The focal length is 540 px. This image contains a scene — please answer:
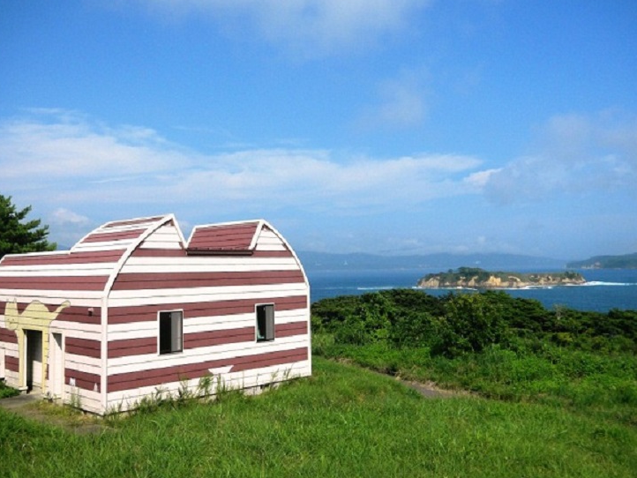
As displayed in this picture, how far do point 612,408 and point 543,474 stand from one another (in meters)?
6.44

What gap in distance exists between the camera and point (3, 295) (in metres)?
16.4

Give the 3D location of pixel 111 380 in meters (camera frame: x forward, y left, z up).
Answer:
(12.29, 4.68, -3.21)

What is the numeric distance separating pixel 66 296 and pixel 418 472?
32.0 feet

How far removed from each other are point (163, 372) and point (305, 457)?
18.4 feet

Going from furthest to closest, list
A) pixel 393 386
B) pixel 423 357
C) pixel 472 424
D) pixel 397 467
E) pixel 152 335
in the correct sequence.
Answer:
pixel 423 357 → pixel 393 386 → pixel 152 335 → pixel 472 424 → pixel 397 467

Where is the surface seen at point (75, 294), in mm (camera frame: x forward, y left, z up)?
(13308, 5964, -1356)

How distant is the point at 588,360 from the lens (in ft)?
57.4

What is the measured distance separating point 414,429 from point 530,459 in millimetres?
2293

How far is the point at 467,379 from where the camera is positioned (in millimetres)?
16988

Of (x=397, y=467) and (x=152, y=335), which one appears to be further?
(x=152, y=335)

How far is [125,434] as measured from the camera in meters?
10.2

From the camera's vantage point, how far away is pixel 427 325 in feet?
77.6

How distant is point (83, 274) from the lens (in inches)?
524

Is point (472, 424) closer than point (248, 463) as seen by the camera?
No

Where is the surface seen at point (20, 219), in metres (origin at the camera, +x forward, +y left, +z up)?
(26.66, 14.66, 0.97)

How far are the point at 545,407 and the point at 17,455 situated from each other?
460 inches

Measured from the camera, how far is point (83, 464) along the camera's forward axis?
849 cm

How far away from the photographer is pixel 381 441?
32.1 feet

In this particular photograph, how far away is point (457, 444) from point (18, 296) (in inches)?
505

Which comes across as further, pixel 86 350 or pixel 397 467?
pixel 86 350

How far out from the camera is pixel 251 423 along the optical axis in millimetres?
10758

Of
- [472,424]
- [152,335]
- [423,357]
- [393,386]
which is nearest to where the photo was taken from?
[472,424]
